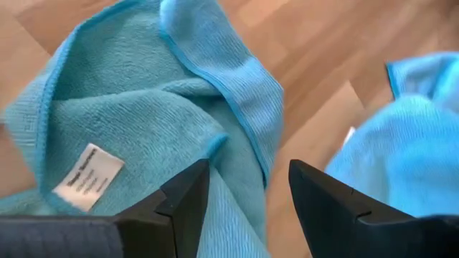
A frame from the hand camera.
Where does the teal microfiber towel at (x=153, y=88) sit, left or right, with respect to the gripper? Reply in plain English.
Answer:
Compared with the jaws, the teal microfiber towel at (x=153, y=88) is off to the left.
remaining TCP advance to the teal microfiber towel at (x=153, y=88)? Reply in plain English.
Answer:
Measured along the approach axis, the fingertips are short of the teal microfiber towel at (x=153, y=88) by 1.6in.
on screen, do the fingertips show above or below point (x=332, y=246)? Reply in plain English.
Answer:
The fingertips appear above point (x=332, y=246) in the image.
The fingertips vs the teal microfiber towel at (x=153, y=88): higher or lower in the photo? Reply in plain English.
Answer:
The fingertips are lower in the photo.
